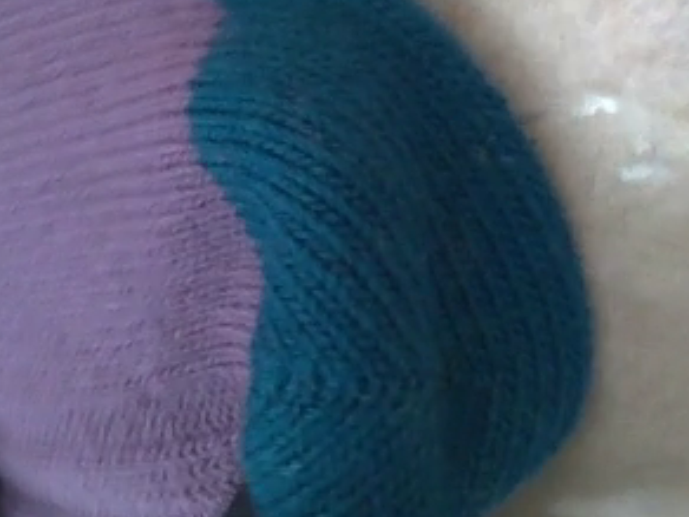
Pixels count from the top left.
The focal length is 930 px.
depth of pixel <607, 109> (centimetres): 7
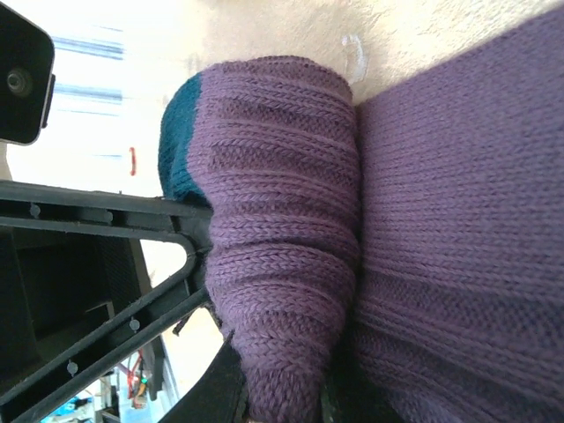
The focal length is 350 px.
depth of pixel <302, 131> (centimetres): 8
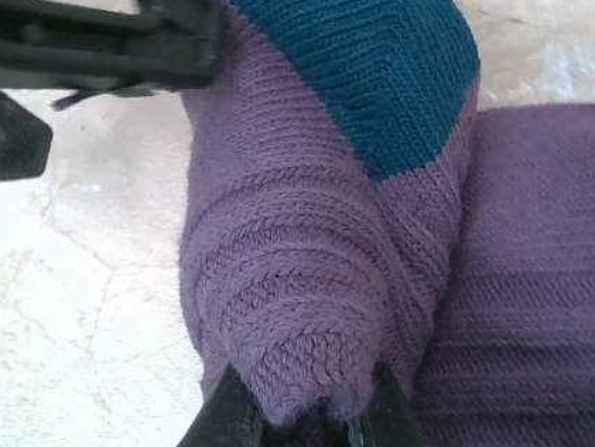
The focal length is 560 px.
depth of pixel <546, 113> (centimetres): 12
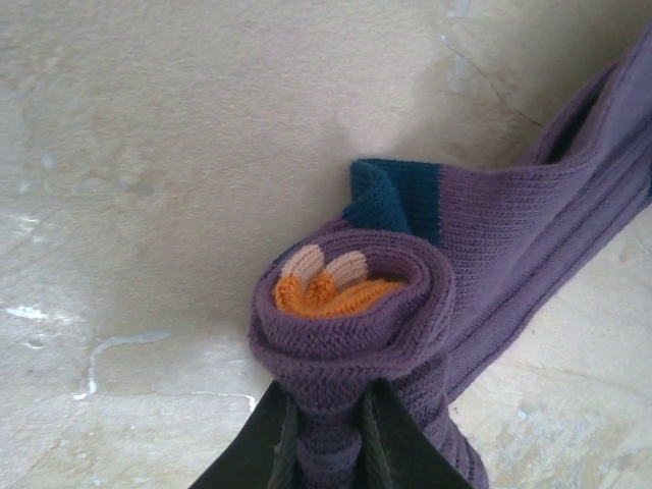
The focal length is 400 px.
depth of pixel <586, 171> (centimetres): 11
